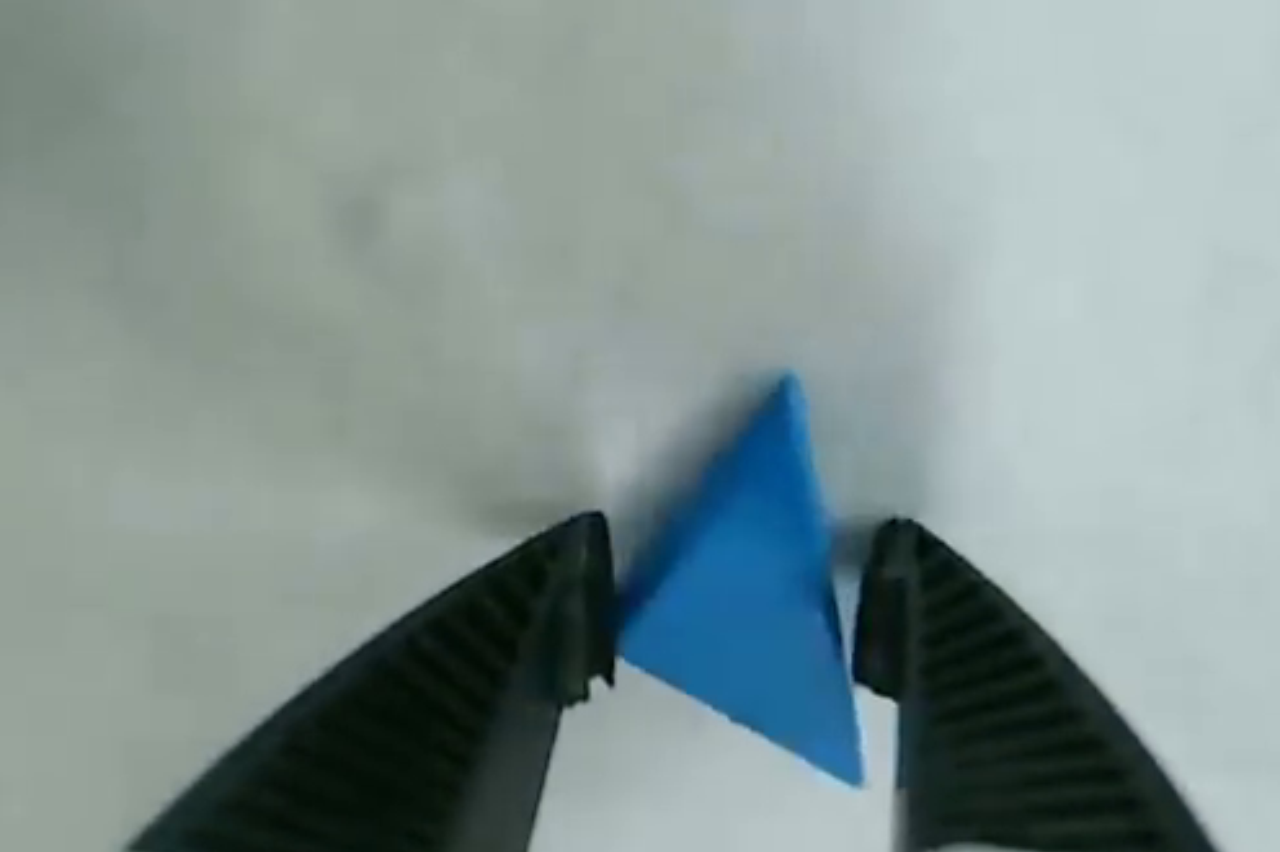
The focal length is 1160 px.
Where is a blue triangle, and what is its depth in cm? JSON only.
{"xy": [752, 649], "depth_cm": 12.1}
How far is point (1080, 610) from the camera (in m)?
0.131
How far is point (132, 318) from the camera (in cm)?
11.9
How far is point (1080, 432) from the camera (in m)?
0.121
